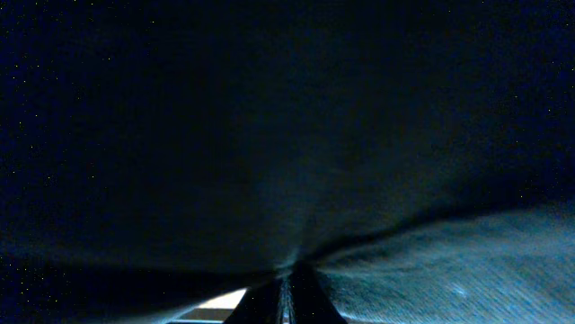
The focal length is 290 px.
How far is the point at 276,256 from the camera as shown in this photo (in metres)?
0.10

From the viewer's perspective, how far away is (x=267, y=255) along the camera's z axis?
9.7cm
